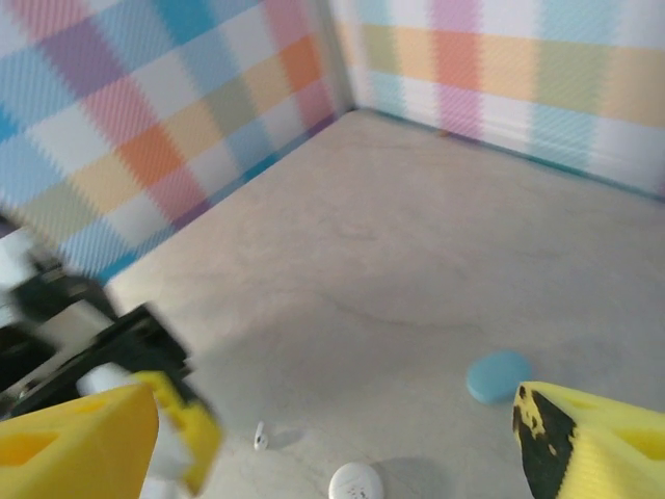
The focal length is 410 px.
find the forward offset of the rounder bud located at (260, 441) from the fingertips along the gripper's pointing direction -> 9.0 inches
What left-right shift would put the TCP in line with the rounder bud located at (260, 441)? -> left 2.9 inches
